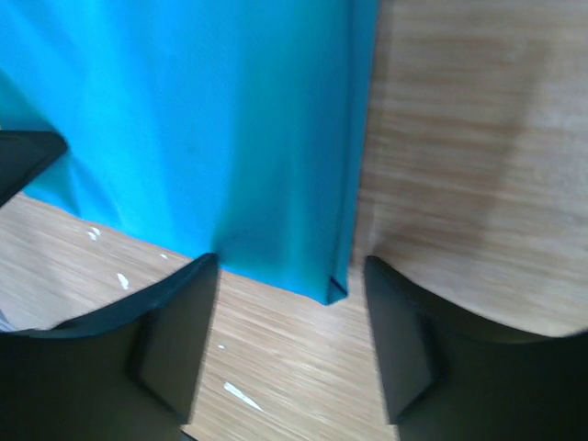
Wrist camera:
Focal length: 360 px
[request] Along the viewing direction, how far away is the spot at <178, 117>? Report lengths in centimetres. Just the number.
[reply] 14.8
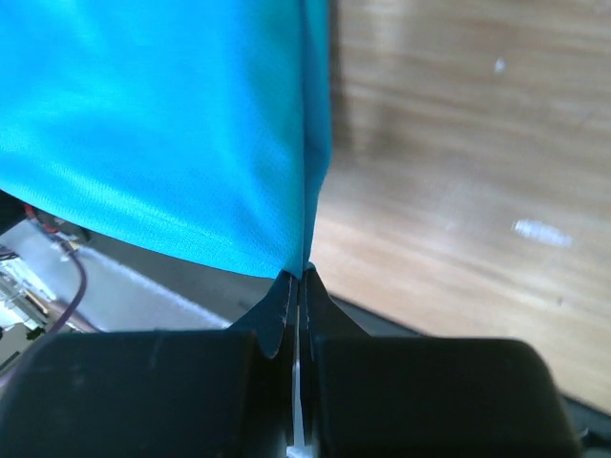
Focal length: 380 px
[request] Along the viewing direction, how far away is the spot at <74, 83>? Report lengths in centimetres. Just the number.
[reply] 15.6
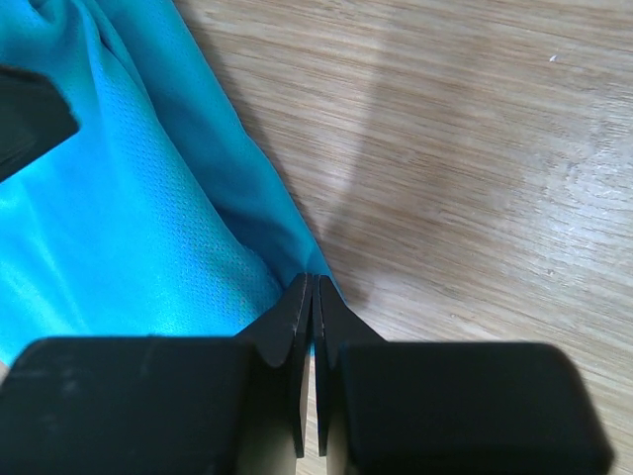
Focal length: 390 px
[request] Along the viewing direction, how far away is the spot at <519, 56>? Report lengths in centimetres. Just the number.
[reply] 10.7
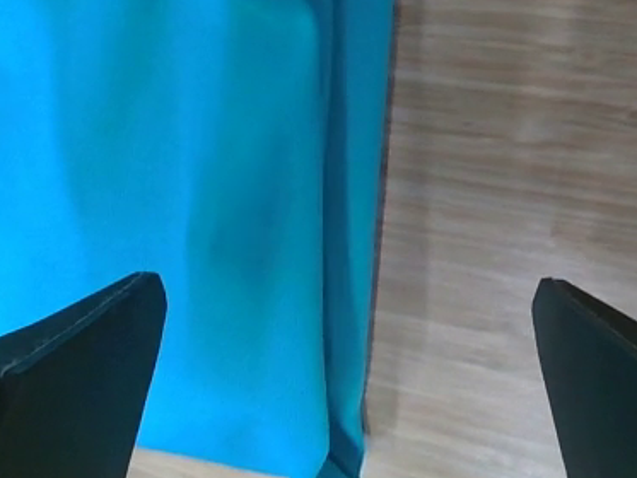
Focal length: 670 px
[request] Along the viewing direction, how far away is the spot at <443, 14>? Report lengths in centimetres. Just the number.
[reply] 14.9
